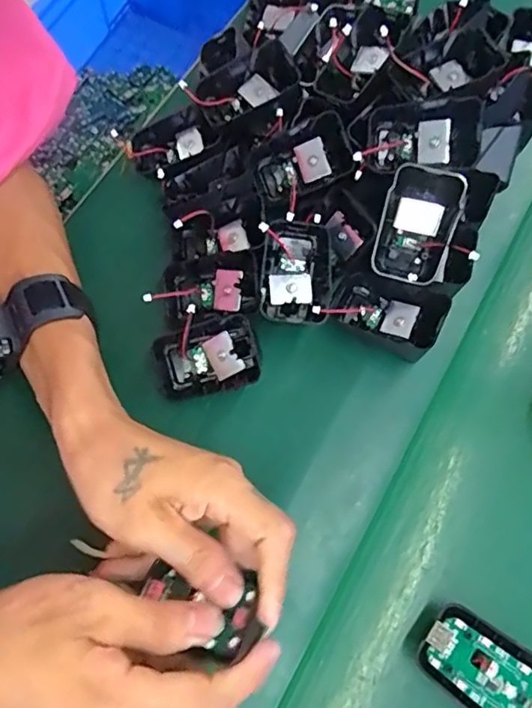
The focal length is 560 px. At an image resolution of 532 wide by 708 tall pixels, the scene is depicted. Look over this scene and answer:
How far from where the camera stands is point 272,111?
15.41 inches

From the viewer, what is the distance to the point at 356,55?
40.0 cm

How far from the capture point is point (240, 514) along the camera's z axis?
0.263 m

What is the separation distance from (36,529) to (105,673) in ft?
0.950

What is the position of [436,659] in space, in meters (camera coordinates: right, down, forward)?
(0.094, 0.169, 0.307)

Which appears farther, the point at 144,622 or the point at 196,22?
the point at 196,22

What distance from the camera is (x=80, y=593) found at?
0.815 ft

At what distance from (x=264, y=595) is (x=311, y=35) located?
0.392 m

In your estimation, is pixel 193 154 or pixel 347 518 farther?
pixel 193 154

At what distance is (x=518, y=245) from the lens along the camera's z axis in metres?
0.436

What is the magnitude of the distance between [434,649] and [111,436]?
213 millimetres

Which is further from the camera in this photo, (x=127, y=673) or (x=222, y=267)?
(x=222, y=267)

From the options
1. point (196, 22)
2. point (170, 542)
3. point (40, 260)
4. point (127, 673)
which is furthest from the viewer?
point (196, 22)

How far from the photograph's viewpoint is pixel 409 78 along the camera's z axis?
37.4cm

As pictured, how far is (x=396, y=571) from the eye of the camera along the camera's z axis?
0.340 meters

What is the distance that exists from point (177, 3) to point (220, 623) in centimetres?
98.4

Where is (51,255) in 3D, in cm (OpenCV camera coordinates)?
(-13.3, -6.1, 34.5)

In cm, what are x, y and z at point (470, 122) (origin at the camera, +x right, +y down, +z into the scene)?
(12.8, -14.5, 34.8)

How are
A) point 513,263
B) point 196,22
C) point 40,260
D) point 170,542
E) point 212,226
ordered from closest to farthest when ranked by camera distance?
point 170,542, point 40,260, point 212,226, point 513,263, point 196,22

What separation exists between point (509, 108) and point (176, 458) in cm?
35.2

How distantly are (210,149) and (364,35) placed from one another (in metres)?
0.134

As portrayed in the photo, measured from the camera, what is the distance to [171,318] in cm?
38.4

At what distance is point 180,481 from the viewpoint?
271mm
